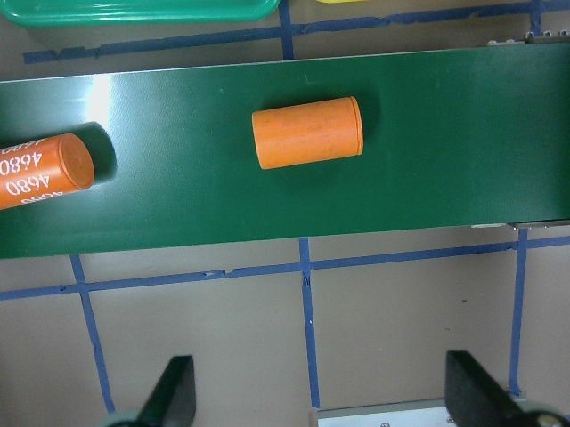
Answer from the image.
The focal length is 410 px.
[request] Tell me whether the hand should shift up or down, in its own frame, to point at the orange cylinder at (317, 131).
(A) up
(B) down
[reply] (A)
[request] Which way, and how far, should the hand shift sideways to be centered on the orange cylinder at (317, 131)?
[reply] right by 11 mm
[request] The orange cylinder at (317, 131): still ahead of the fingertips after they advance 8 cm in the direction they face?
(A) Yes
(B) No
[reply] (A)
